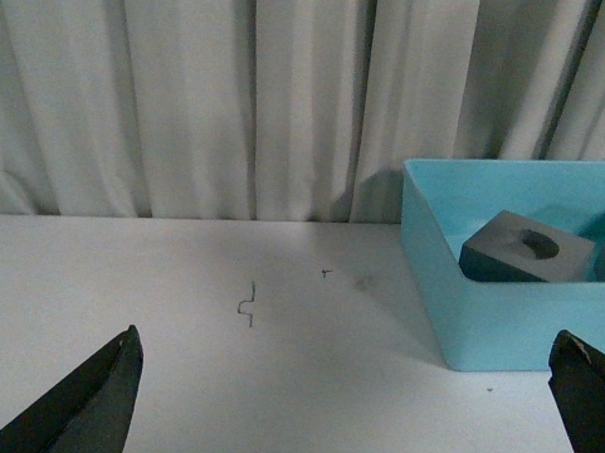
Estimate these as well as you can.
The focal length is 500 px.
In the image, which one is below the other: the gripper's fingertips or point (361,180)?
The gripper's fingertips.
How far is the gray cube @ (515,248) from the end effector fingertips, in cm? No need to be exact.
Roughly 42 cm.
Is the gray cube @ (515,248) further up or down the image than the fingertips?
Up.
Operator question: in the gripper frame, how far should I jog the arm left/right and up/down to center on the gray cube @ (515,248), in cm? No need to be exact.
Right: 20 cm / down: 18 cm.
